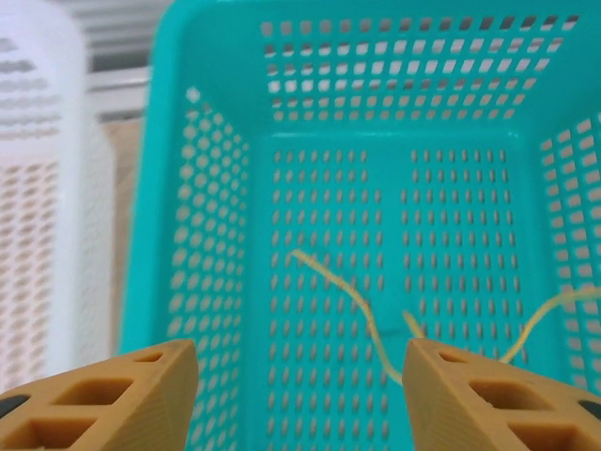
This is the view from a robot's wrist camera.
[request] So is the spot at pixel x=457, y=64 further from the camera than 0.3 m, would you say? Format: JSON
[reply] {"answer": false}
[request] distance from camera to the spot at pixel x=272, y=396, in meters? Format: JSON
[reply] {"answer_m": 0.235}
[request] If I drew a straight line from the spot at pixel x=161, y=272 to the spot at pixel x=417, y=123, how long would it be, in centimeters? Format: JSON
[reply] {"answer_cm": 20.0}
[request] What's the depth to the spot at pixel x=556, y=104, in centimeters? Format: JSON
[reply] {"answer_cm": 22.2}
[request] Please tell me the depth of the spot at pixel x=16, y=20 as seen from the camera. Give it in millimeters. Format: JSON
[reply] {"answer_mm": 195}
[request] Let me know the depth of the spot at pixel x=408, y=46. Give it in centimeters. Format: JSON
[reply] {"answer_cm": 20.8}
